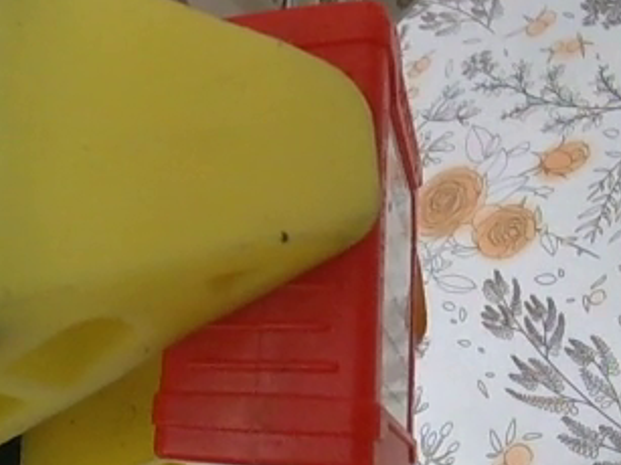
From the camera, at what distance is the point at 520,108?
1.295 feet

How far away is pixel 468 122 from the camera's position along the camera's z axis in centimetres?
41.2

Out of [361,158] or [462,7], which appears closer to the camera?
[361,158]

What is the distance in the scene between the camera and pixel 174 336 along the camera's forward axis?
2.73 inches

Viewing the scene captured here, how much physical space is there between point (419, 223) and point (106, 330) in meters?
0.336

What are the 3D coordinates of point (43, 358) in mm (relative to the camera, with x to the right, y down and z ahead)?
(-22, 10, 63)

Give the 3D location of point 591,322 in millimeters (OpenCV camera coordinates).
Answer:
(102, 34, 307)

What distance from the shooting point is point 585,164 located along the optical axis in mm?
352

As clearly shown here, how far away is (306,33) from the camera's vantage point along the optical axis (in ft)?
0.254

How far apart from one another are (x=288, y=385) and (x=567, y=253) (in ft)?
0.930

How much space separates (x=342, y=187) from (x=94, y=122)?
21 millimetres

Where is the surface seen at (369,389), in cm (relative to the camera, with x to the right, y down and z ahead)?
(0.5, 1.3, 6.7)

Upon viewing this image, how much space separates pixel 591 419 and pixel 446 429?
0.056 metres

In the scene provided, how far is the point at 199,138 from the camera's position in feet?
0.204

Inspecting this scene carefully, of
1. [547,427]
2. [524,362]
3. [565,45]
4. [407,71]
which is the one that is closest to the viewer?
[547,427]

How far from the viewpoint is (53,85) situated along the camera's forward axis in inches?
2.33

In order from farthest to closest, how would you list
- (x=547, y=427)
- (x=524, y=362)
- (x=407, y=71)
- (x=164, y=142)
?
(x=407, y=71)
(x=524, y=362)
(x=547, y=427)
(x=164, y=142)

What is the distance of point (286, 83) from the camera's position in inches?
2.65

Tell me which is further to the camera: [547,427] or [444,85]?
[444,85]

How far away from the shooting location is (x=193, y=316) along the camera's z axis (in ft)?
0.219

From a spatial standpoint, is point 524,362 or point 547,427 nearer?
point 547,427

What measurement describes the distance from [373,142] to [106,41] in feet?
0.079
